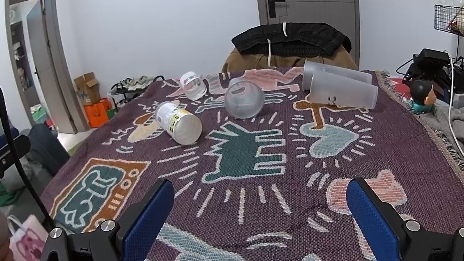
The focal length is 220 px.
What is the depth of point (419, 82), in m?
0.373
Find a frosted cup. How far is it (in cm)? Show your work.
Location: (328, 88)
Edges: (341, 106), (346, 77)
Span in pixels = √((346 - 341)² + (106 - 77)²) = 29 px
Physical span ≈ 6.4 cm
Distance from the camera = focal length · physical span / span in pixels = 220 · 6.4 / 29 = 48.6 cm
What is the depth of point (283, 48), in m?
0.828
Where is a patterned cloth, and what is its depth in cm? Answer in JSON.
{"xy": [260, 210], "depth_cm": 25.2}
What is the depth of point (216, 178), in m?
0.310
